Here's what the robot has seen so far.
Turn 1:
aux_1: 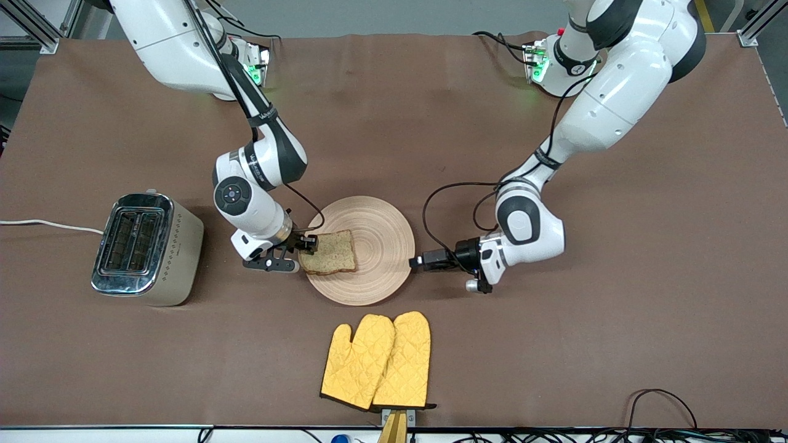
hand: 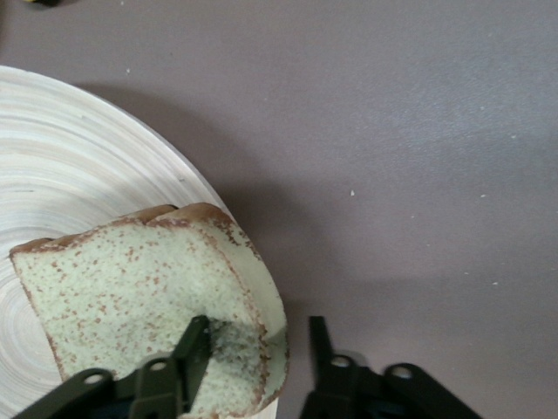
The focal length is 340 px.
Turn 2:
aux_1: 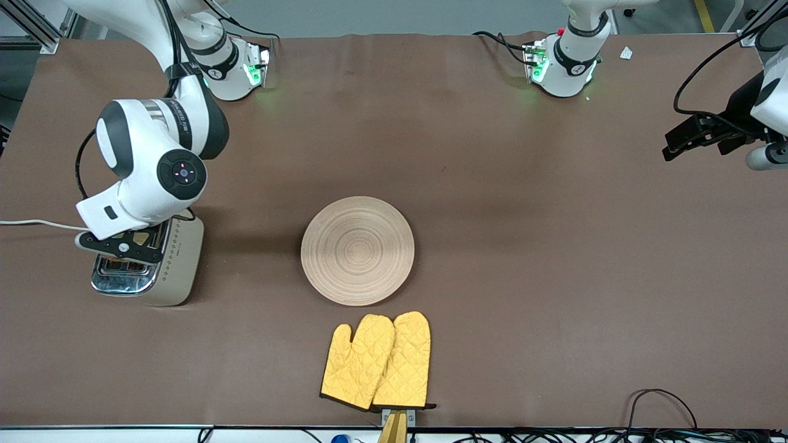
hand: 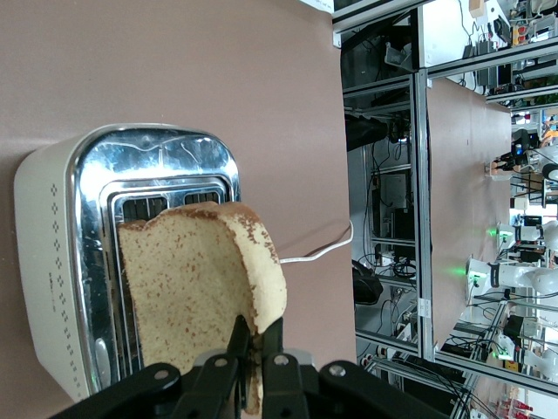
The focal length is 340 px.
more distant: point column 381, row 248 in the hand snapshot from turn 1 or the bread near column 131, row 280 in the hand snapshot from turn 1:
point column 381, row 248 in the hand snapshot from turn 1
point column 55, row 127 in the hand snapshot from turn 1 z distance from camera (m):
0.18
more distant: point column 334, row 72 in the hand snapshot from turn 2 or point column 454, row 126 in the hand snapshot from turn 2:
point column 454, row 126 in the hand snapshot from turn 2
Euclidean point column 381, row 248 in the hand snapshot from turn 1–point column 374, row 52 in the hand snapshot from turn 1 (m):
0.11
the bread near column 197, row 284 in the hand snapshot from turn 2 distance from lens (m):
0.17
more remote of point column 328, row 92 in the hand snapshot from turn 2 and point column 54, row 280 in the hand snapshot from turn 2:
point column 328, row 92 in the hand snapshot from turn 2
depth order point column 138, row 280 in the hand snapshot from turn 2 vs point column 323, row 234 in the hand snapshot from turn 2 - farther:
point column 323, row 234 in the hand snapshot from turn 2
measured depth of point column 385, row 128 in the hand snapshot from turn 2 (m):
1.62
